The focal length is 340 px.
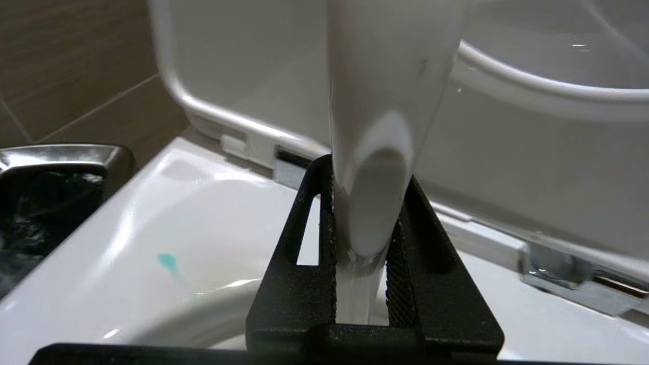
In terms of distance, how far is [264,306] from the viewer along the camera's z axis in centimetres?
7.2

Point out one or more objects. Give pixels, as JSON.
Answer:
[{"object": "toilet brush", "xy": [381, 100]}]

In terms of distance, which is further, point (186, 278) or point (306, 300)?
point (186, 278)

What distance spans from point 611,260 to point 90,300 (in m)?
0.280

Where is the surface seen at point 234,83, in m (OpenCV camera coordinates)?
(-0.055, -0.061, 0.206)

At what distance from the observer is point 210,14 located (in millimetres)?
185

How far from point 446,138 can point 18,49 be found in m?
0.497

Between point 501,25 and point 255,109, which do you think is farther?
point 255,109

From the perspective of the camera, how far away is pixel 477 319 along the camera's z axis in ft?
0.226

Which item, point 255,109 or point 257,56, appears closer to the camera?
point 257,56

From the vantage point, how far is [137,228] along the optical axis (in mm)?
205

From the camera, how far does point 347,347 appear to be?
0.064 meters

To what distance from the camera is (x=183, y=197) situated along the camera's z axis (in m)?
0.223

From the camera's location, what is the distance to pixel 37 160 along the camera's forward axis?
0.399 meters

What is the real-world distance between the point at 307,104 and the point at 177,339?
0.157 meters

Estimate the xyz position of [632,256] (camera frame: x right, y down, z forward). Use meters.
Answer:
(0.163, 0.039, 0.174)

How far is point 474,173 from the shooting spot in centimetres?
17.9

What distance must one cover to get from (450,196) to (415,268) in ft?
0.420
